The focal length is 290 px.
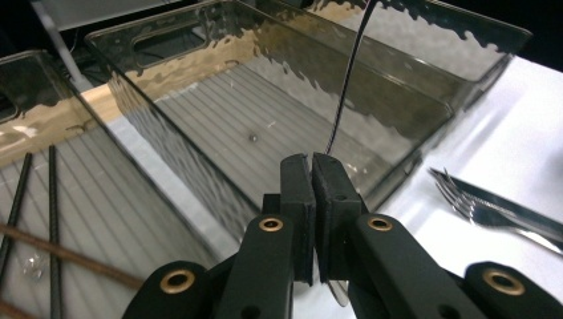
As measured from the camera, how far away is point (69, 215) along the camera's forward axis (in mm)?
211

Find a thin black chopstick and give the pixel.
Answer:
[347,85]

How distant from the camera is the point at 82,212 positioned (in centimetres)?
21.3

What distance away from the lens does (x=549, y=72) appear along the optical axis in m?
0.379

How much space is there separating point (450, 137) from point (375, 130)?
9.4 centimetres

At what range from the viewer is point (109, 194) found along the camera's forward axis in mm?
224

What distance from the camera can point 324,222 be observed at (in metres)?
0.079

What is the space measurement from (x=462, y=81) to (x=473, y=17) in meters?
0.153

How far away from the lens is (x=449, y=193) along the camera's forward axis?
0.790 feet

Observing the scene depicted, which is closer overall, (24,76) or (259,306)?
(259,306)

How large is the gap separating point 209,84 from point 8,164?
192mm

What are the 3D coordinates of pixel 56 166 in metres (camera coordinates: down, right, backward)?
(0.006, -0.188, -0.239)

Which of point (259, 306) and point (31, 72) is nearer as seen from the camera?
point (259, 306)

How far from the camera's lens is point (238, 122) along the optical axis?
28.8cm

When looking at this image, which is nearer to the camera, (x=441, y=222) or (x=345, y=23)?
(x=441, y=222)

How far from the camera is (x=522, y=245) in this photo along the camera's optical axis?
21.7 centimetres

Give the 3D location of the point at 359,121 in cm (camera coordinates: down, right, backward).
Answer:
(-3.5, 7.2, -26.7)

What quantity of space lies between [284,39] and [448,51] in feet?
0.690
